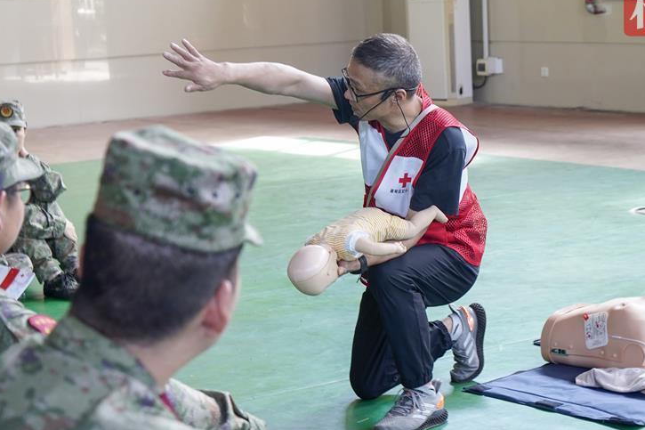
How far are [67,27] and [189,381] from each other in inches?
397

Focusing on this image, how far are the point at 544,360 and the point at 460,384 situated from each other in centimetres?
44

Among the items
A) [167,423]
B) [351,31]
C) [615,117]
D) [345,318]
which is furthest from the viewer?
[351,31]

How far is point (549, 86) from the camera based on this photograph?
573 inches

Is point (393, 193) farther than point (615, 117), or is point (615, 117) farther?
point (615, 117)

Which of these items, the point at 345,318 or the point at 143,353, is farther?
the point at 345,318

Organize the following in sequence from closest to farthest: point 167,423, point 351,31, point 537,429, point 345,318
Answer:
point 167,423 → point 537,429 → point 345,318 → point 351,31

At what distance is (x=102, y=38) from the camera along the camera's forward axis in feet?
48.6

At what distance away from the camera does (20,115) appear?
6.57m

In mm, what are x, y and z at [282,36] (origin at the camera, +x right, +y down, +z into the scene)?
(-502, -2254, 16076)

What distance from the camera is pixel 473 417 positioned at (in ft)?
15.1

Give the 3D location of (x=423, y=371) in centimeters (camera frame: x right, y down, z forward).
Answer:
(36, 56, 452)

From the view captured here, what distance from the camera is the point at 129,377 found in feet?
6.04

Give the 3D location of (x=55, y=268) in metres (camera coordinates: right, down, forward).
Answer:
(-1.42, 0.29, 6.79)

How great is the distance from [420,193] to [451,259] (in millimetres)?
293

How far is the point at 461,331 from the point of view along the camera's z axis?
4.92m

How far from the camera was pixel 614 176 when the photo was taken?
9.53 metres

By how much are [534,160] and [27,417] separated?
359 inches

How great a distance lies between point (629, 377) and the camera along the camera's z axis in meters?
4.74

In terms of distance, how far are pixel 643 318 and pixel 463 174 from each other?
911 millimetres

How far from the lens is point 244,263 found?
7278mm

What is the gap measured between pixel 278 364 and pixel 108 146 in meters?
3.58
